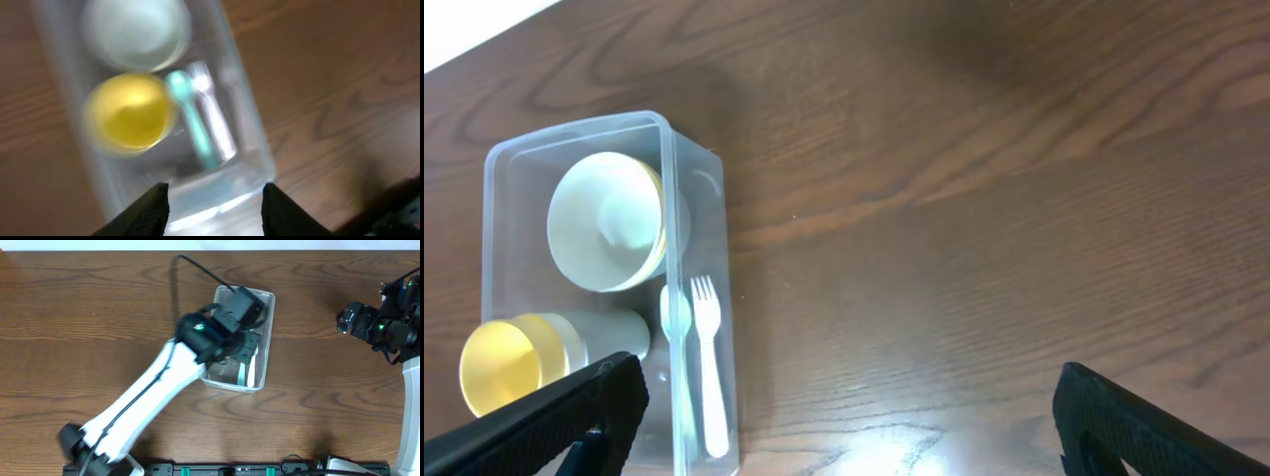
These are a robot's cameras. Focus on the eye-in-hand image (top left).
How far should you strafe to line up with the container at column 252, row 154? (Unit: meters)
0.068m right.

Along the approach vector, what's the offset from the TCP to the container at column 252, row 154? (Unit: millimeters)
219mm.

